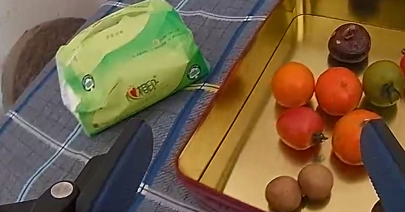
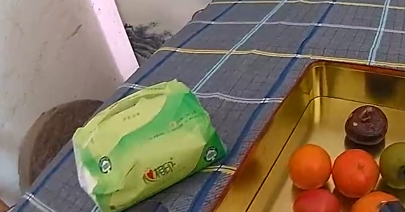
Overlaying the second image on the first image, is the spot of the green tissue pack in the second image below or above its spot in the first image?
below

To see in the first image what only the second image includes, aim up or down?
up

